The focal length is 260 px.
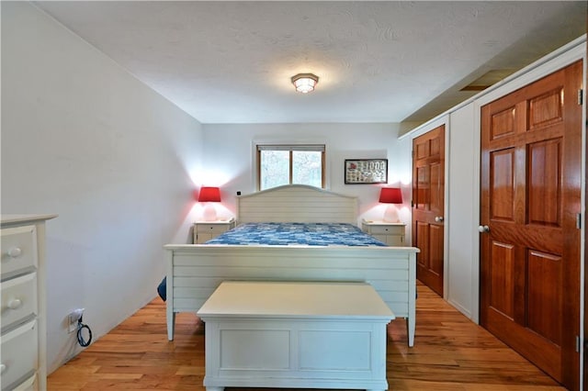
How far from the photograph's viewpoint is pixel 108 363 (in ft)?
5.71

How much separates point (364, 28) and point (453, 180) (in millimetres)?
1743

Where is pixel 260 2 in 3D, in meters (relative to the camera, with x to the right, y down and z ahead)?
(-0.18, -1.06, 1.44)

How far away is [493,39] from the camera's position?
180cm

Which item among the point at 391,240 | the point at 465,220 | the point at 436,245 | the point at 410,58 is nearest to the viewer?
the point at 410,58

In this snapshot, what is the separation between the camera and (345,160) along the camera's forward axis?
412cm

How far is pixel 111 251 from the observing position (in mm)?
2146

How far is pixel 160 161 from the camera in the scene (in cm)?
291

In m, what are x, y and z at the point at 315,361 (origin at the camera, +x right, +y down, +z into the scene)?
(0.12, 0.94, 1.48)

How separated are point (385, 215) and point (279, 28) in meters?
3.12

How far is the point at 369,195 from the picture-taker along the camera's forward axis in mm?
4105

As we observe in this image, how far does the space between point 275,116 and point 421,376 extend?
10.9 ft

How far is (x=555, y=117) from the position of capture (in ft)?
5.28

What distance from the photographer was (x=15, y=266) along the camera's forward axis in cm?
105

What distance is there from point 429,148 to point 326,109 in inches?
53.4

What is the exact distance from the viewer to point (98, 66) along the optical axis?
1.97m

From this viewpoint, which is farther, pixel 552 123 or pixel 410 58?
pixel 410 58

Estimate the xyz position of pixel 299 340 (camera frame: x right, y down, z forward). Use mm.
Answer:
(34, 820, 1474)

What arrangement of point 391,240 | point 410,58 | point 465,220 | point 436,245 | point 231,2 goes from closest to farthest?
point 231,2 → point 410,58 → point 465,220 → point 436,245 → point 391,240

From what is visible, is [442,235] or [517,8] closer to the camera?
[517,8]

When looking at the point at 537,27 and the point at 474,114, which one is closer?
the point at 537,27

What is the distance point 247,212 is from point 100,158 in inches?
88.9

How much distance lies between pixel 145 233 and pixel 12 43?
5.61 ft
